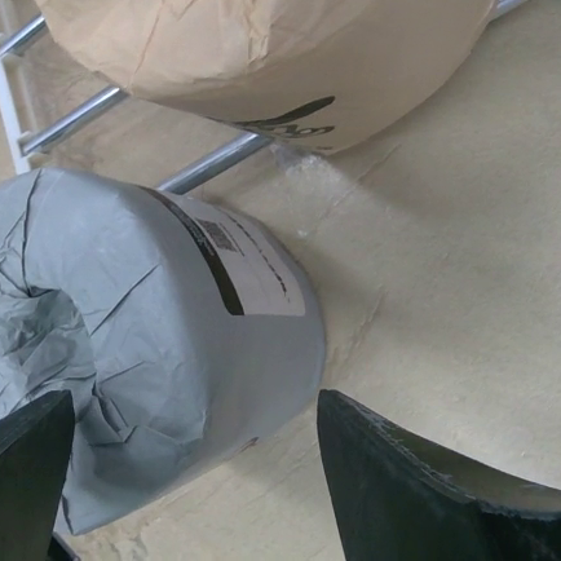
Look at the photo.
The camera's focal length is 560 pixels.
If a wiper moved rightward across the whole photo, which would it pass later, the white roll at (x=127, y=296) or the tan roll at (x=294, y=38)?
The tan roll.
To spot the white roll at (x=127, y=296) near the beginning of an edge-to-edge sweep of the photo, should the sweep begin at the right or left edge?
Left.
